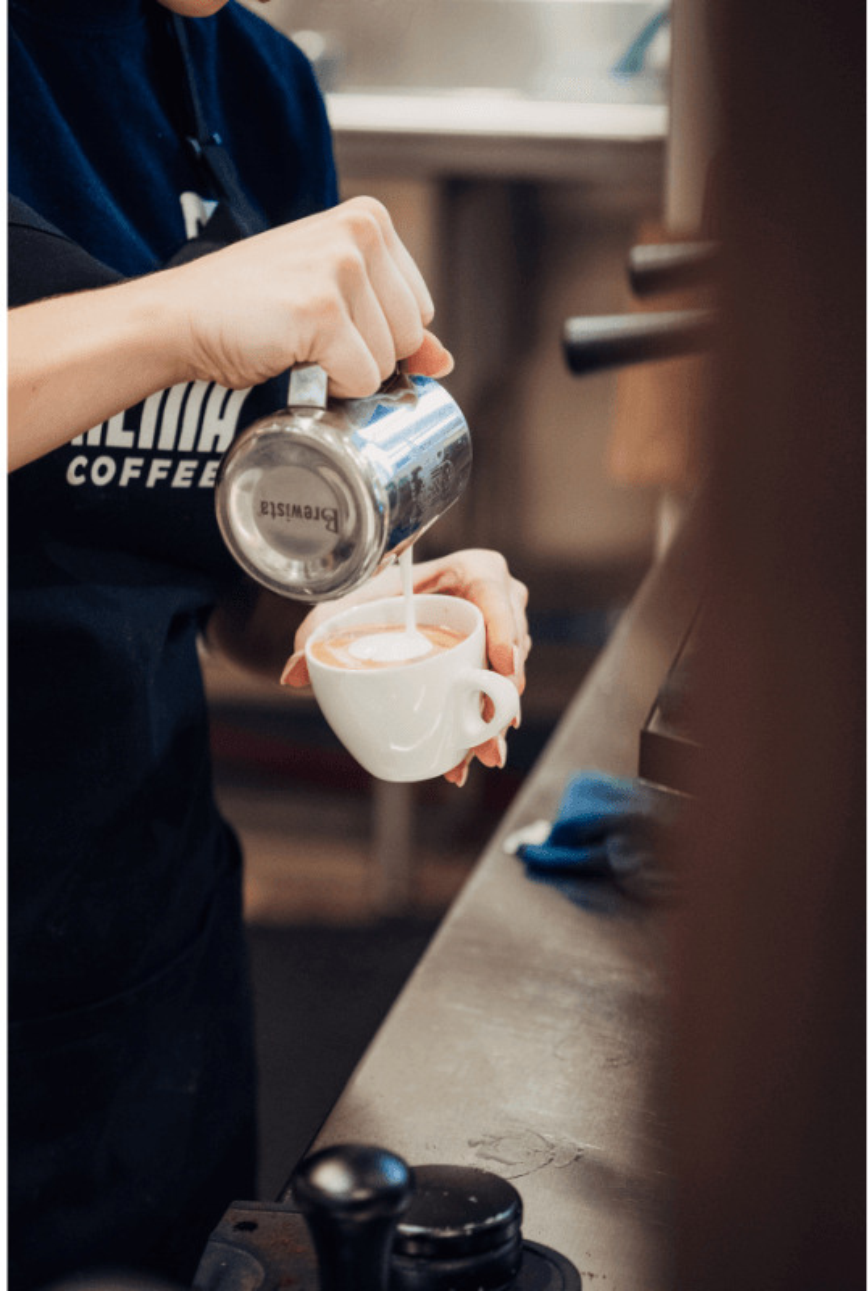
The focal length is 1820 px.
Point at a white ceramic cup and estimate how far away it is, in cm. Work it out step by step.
Position in the image: (413, 693)
Opposite edges: (318, 702), (512, 683)
Size in the image = sqrt((512 - 318)^2 + (702 - 683)^2) = 195 px
True size ≈ 9.5 cm
Depth = focal length * true size / size in the image = 1820 * 9.5 / 195 = 88.7 cm
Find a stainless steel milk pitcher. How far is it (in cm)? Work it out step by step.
Position in the image: (339, 483)
Opposite edges: (229, 547), (459, 409)
Size in the image = sqrt((459 - 229)^2 + (547 - 409)^2) = 268 px
True size ≈ 11.8 cm
Depth = focal length * true size / size in the image = 1820 * 11.8 / 268 = 80.1 cm
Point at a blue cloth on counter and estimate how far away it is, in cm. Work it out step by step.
Position in the image: (605, 838)
Opposite edges: (528, 870), (680, 806)
Size in the image = sqrt((680 - 528)^2 + (870 - 806)^2) = 165 px
True size ≈ 11.6 cm
Depth = focal length * true size / size in the image = 1820 * 11.6 / 165 = 128.0 cm
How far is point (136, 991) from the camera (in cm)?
124.9
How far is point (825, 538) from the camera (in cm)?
53.6
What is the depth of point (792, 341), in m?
0.524
